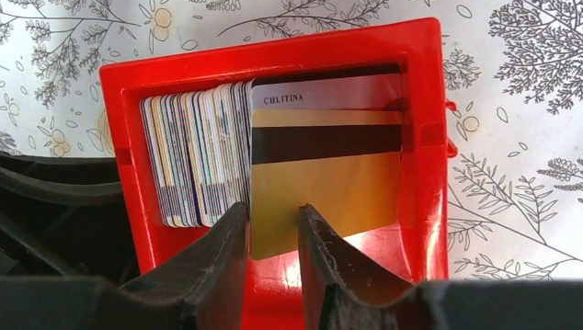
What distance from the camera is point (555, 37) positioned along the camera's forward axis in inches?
7.01

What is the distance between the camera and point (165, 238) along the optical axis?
0.160m

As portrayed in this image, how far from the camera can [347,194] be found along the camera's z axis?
0.147 meters

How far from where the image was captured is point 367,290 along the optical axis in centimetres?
7.1

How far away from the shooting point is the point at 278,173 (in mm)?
137

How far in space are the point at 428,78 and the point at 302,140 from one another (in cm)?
4.5

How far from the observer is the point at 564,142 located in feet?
0.616

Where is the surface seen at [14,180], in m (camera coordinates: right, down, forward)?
(-0.085, 0.005, 0.117)

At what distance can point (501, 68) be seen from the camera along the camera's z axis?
0.186m

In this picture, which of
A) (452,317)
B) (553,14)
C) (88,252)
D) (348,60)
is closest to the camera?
(452,317)

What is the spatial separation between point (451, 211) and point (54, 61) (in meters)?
0.245

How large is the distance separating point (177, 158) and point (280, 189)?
4.3 centimetres

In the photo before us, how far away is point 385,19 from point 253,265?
0.507 ft

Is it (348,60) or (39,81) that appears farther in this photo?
(39,81)

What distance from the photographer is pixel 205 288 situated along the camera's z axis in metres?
0.070

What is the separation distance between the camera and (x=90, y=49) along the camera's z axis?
22.9 cm

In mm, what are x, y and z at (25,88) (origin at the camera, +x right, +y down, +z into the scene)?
(-171, -49, 246)

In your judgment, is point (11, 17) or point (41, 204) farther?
point (11, 17)

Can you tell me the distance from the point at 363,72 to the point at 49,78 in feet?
0.672

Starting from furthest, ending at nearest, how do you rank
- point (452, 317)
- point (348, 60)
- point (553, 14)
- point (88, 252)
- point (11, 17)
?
point (11, 17), point (553, 14), point (88, 252), point (348, 60), point (452, 317)

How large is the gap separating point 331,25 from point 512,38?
8.2cm

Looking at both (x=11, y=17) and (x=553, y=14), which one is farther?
(x=11, y=17)

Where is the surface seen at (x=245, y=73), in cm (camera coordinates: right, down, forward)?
(-1.6, -3.2, 13.7)
